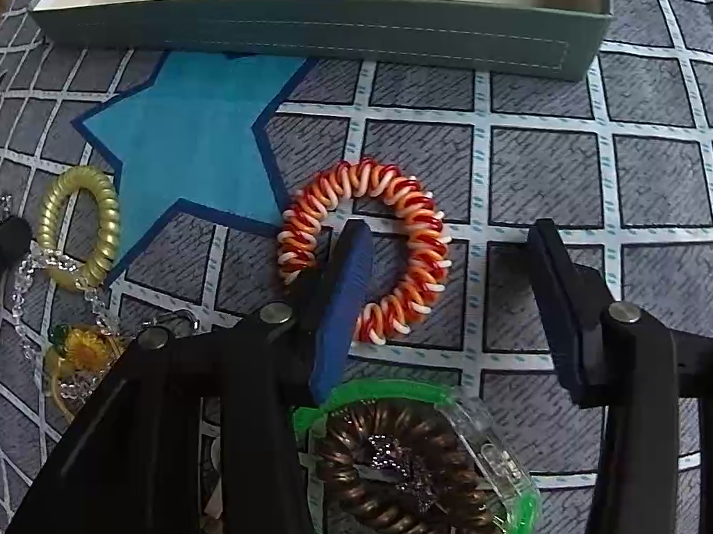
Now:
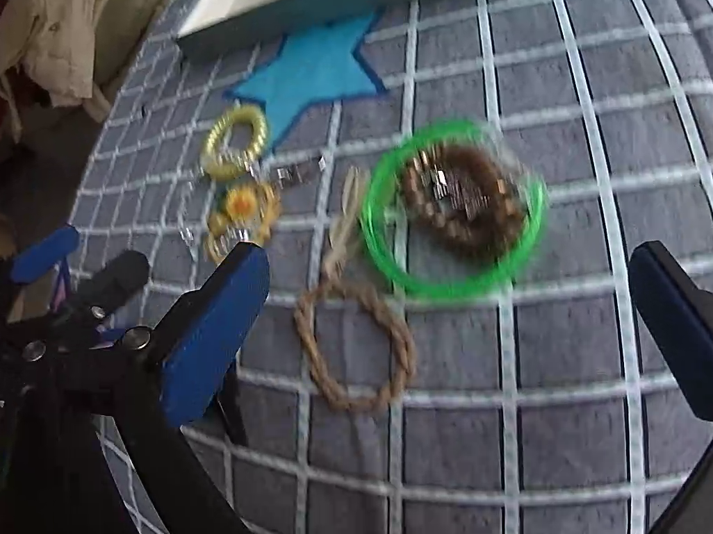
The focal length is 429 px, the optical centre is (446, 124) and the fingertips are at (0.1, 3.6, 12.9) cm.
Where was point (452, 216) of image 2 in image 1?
[395, 497]
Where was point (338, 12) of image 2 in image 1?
[249, 43]
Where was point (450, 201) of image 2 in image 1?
[393, 475]
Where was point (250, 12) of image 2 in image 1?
[122, 5]
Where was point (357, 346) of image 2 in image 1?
out of view
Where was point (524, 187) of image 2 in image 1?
[512, 499]
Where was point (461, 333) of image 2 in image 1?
out of view
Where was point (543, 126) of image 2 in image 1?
[546, 375]
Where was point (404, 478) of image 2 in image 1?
out of view
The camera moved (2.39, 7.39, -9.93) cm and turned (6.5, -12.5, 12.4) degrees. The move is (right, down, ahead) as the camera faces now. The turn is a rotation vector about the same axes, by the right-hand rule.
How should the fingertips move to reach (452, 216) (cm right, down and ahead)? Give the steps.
In image 1: (395, 497)
Lens distortion: too large to triangulate
Depth by eye ≈ 16.4 cm
Right of the camera = (x − centre x) × depth / focal length = (452 − 446) × 16.4 / 429 = 0.2 cm
Down from the camera = (y − centre y) × depth / focal length = (216 − 124) × 16.4 / 429 = 3.5 cm
Offset = (right, down, depth) − fingertips = (0.2, 3.5, 16.4) − (0.1, 3.6, 12.9) = (0.1, -0.1, 3.5) cm
Is that point where the fingertips would close? no
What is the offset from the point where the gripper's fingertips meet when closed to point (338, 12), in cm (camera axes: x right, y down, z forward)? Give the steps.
In image 1: (249, 43)
Lens distortion: significant, but it mostly cancels in the depth
Corrected for the turn = (249, 43) rotated by (-6.5, 12.5, -12.4) degrees = (348, 127)
Shift in y = 127 − 12 = 115 px
Pixels from centre = 127 − 124 = 3 px
Depth = (focal length × move down − pixels from centre × move ahead) / shift = (429 × 7.39 − 3 × (-9.93)) / 115 = (3170.31 − (-29.79)) / 115 = 3200.1 / 115 = 27.8 cm
Right of the camera ≈ -7.3 cm
Down from the camera ≈ -7.7 cm
Offset = (right, down, depth) − fingertips = (-7.3, -7.7, 27.8) − (0.1, 3.6, 12.9) = (-7.4, -11.3, 14.9) cm
Is that point where the fingertips would close? no
